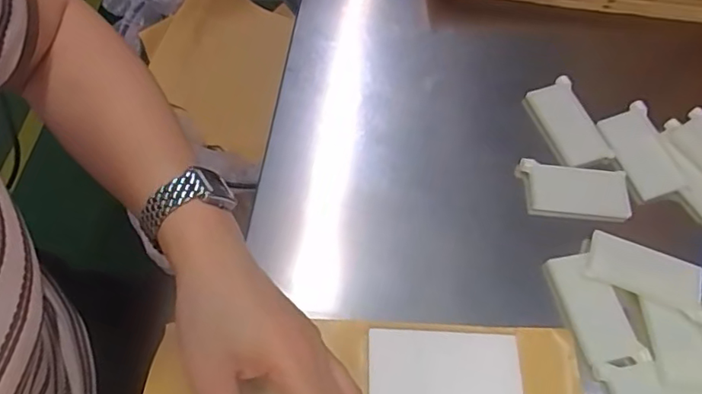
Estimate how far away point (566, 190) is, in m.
0.413
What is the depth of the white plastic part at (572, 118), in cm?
44.4
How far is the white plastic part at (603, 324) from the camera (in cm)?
37.2
